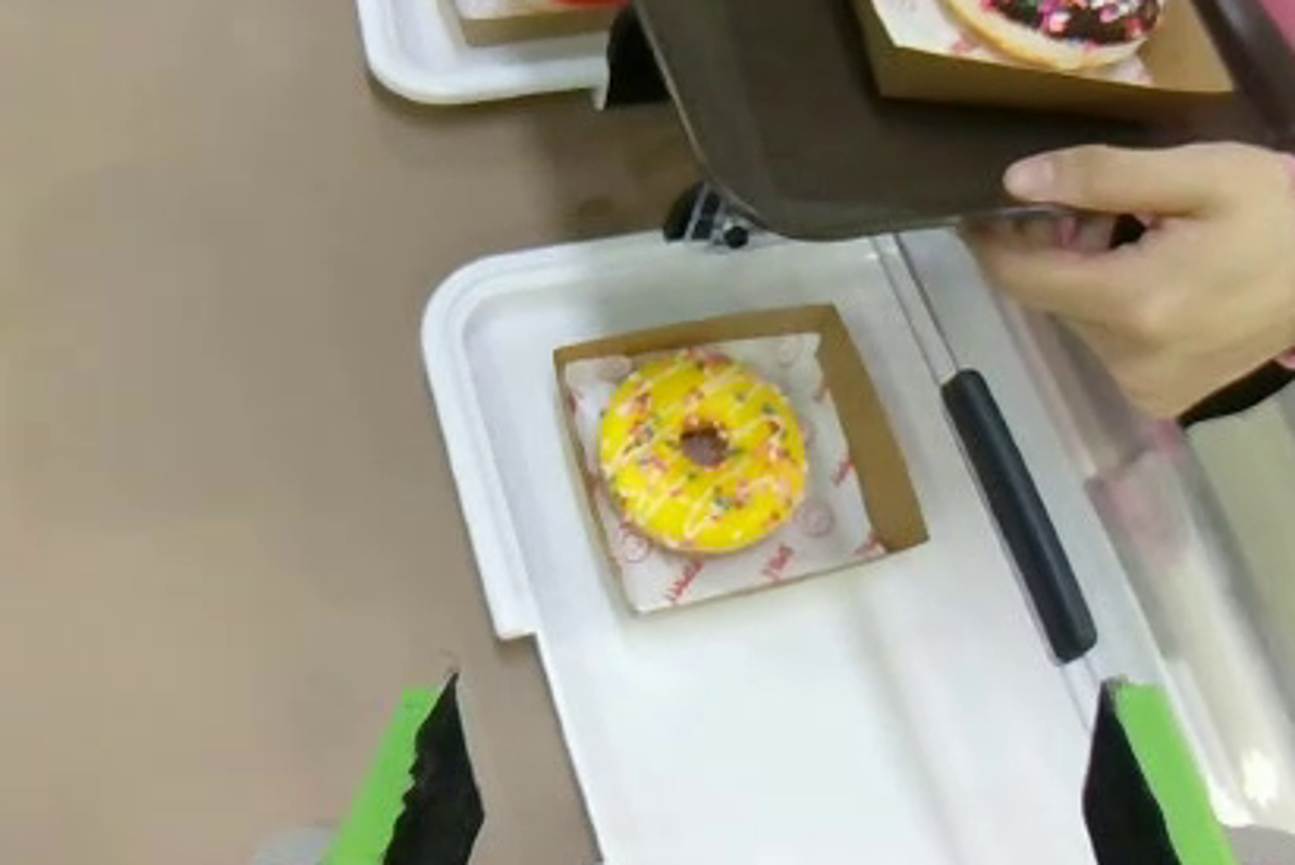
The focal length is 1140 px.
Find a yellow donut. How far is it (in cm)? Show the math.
Location: (702, 441)
Edges: (601, 452), (806, 452)
Size in pixels = 806 - 601 = 205 px
Physical size: about 9.2 cm
Distance from the camera = focal length * physical size / size in pixels = 1140 * 9.2 / 205 = 51.2 cm
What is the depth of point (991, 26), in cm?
38.4
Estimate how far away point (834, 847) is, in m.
0.458
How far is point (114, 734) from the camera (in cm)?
41.0
